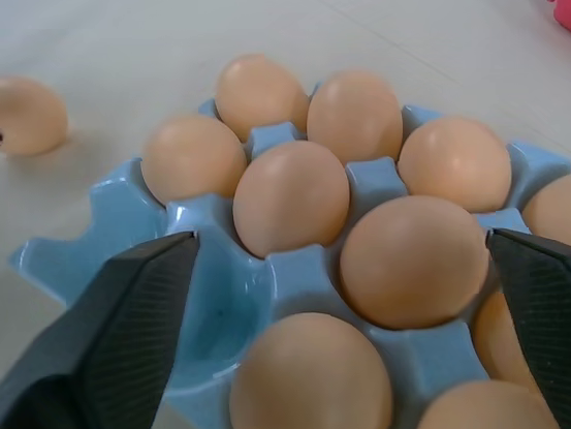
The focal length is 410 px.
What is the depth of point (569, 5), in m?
0.274
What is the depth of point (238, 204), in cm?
14.8
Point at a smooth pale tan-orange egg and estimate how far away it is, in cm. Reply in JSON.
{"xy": [311, 396], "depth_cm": 9.2}
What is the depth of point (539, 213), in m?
0.140
